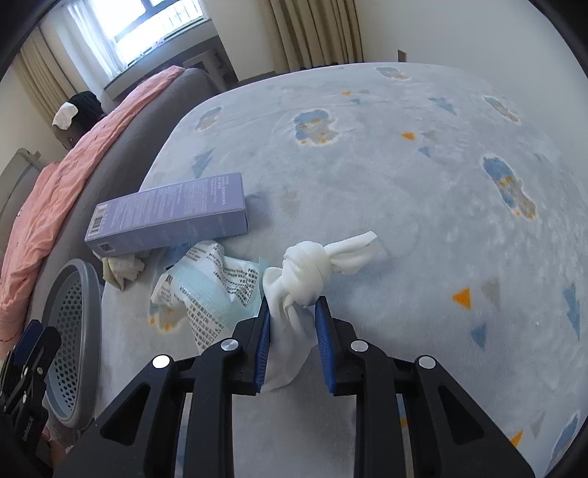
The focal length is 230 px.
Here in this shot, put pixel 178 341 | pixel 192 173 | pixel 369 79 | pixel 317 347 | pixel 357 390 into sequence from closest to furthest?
pixel 357 390 → pixel 317 347 → pixel 178 341 → pixel 192 173 → pixel 369 79

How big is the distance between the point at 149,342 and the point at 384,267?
0.20 meters

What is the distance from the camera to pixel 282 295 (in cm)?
11.1

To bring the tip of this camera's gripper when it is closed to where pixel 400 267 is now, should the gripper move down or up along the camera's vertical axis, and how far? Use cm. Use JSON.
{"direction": "up", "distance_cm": 2.3}

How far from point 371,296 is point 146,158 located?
2.171 ft

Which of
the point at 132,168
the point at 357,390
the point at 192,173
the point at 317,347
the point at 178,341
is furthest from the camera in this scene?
the point at 132,168

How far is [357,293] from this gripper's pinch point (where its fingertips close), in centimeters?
4.1

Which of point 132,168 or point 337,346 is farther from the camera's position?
point 132,168

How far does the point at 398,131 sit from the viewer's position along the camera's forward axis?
206 mm

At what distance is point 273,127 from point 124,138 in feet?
1.71

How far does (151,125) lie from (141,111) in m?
0.10

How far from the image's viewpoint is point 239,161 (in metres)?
0.24

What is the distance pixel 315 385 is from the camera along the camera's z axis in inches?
4.60

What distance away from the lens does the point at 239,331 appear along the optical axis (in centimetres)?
8.8

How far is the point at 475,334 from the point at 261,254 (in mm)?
166

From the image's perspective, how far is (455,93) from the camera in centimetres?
23.3

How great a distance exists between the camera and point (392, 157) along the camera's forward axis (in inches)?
7.43

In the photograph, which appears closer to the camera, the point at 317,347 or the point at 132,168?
the point at 317,347

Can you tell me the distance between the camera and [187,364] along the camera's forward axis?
0.07 m

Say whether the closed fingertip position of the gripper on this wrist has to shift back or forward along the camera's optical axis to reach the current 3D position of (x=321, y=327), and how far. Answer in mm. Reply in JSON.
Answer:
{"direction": "back", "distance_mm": 37}

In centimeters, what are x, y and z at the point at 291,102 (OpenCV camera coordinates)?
(-0.5, -21.2, 28.6)

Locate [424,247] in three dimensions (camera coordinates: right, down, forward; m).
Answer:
(0.092, 0.001, 0.142)

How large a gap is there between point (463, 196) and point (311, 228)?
5.38 inches

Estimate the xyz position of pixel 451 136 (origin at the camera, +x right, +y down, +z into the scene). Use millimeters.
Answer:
(178, -124, 187)

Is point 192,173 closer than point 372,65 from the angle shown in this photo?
Yes

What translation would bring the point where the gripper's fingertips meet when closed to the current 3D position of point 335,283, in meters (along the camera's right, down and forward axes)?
(0.026, -0.012, 0.017)

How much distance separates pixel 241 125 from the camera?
0.28 meters
